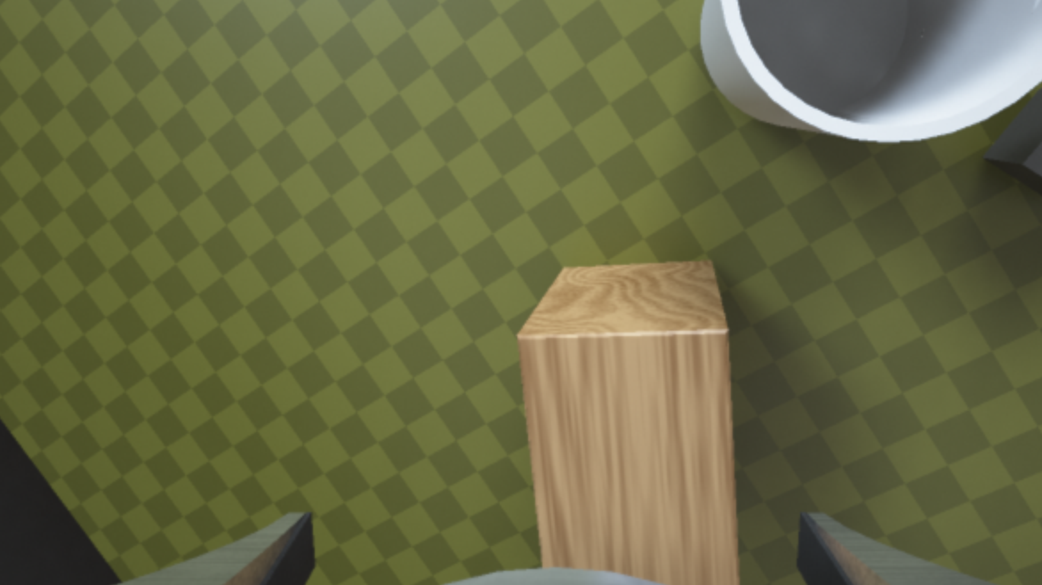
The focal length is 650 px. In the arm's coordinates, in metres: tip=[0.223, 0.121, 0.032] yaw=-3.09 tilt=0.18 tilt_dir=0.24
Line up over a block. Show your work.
Block: at (633, 427)
Going straight down, the gripper lands at: (587, 419)
Offset right in the image ≈ 0.013 m
Offset up in the image ≈ -0.002 m
Image right, in the arm's axes = (cos(yaw), sin(yaw)) = (cos(-3.09), sin(-3.09)) = (-0.999, -0.052)
Image up, in the arm's axes = (-sin(yaw), cos(yaw)) = (0.052, -0.999)
Move = offset right · image right + offset up · image up = 0.013 · (-0.999, -0.052) + (-0.002) · (0.052, -0.999) = (-0.013, 0.001) m
Target = tip + move = (0.223, 0.121) + (-0.013, 0.001) = (0.210, 0.122) m
Distance to move = √((-0.013)² + 0.001²) = 0.013 m
Lined up before moving (within 0.02 m)? 0.013 < 0.02, so yes
